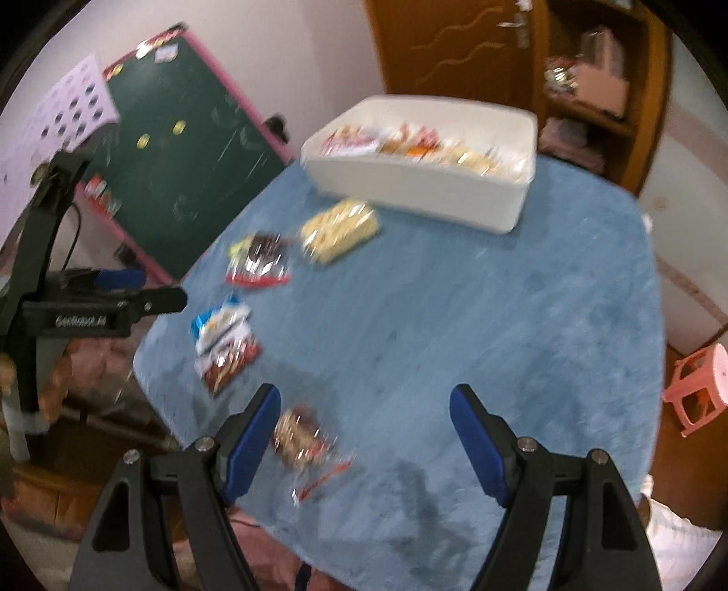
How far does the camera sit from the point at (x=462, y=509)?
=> 0.169 m
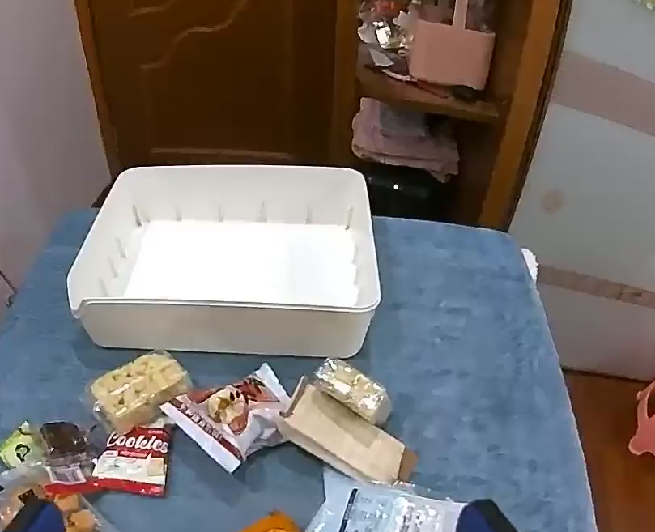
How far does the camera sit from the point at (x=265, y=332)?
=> 0.471 m
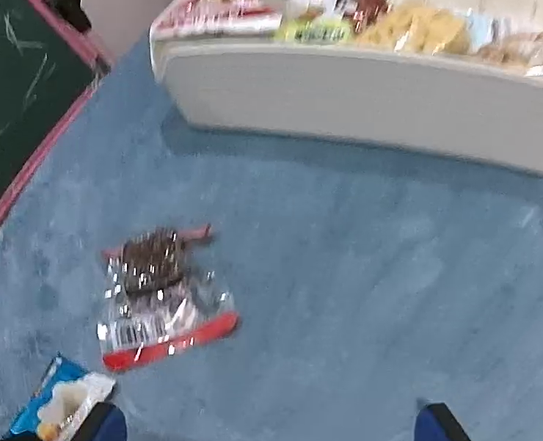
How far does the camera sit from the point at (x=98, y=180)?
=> 0.343 m
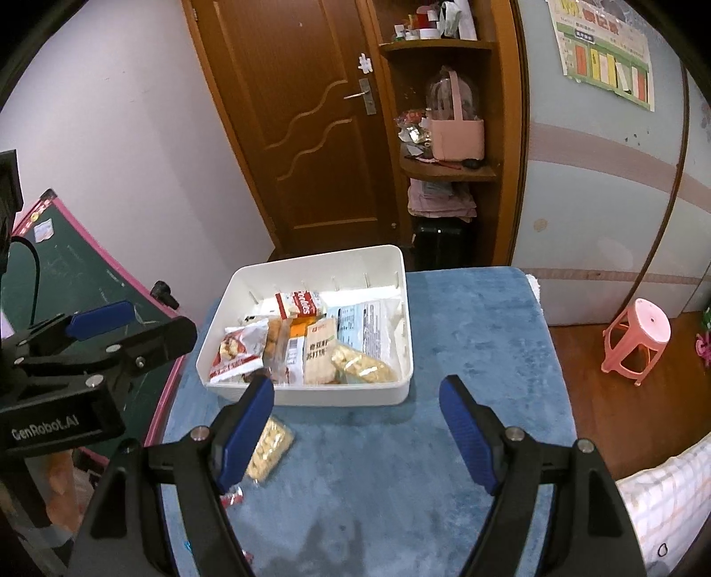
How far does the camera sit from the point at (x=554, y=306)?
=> 0.950 m
